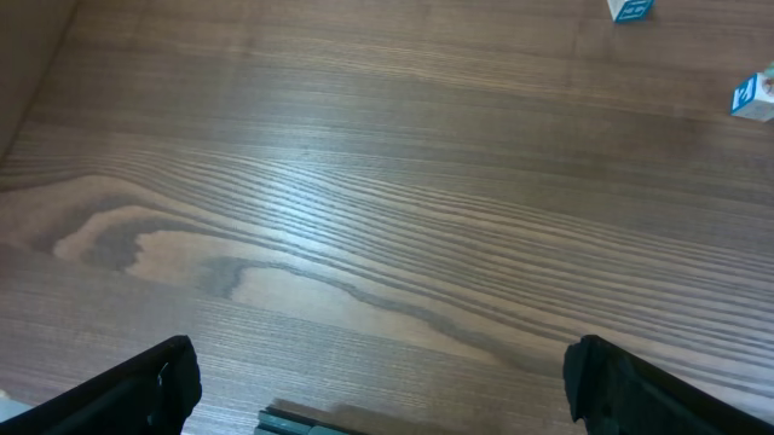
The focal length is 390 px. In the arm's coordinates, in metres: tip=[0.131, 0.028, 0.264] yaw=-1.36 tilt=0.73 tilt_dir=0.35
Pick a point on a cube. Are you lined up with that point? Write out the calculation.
Cube: at (754, 94)
Going straight down, the gripper lands at: (422, 334)
Error right in the image ≈ 0.300 m
Error up in the image ≈ 0.210 m
Image right, in the arm's axes = (cos(yaw), sin(yaw)) = (cos(-1.36), sin(-1.36)) = (0.209, -0.978)
Image up, in the arm's axes = (-sin(yaw), cos(yaw)) = (0.978, 0.209)
Move = error right × image right + error up × image up = 0.300 × (0.209, -0.978) + 0.210 × (0.978, 0.209) = (0.268, -0.250) m
Goal = tip + move = (0.131, 0.028) + (0.268, -0.250) = (0.399, -0.222) m
Distance to move = √(0.268² + (-0.250)²) = 0.367 m
Lined up (within 0.02 m)? 0.367 ≥ 0.02, so no
